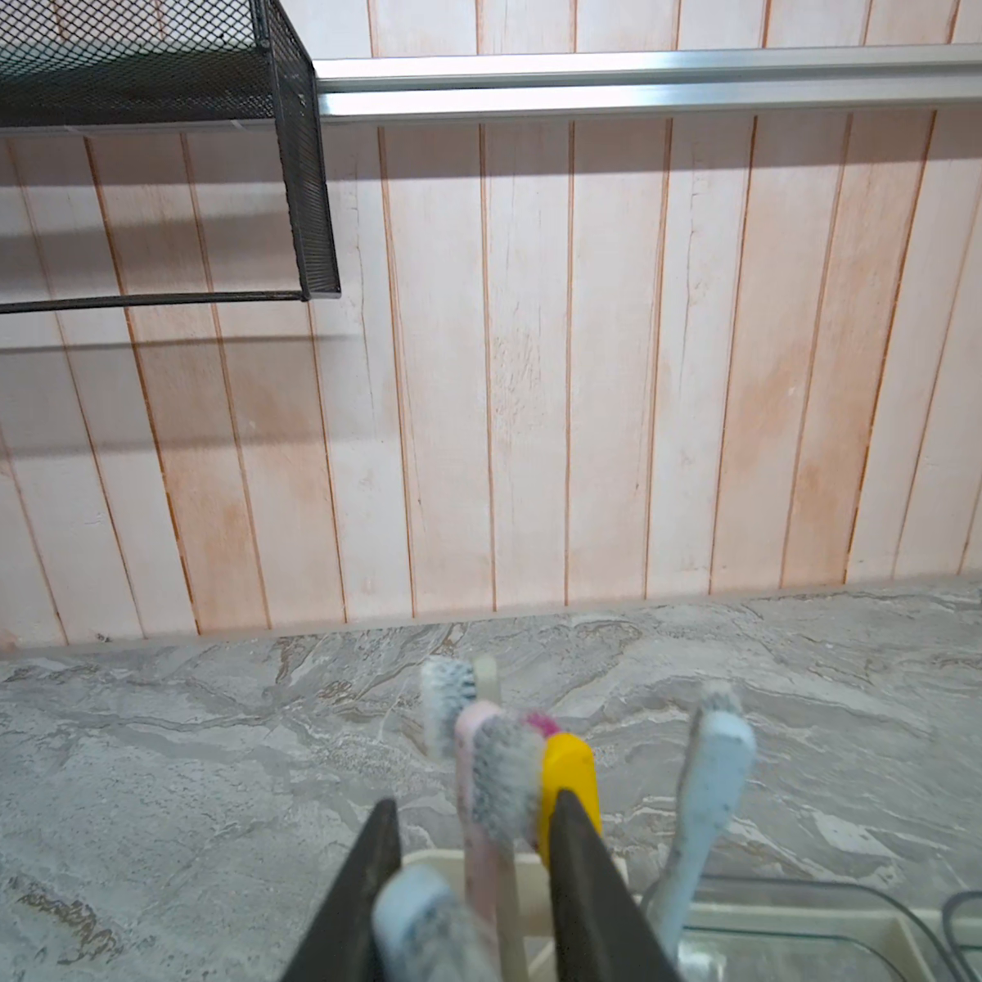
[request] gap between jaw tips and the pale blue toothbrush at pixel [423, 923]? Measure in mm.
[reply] Around 31 mm
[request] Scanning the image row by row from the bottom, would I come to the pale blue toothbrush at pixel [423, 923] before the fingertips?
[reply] Yes
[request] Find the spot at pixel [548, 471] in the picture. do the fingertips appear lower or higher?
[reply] Lower
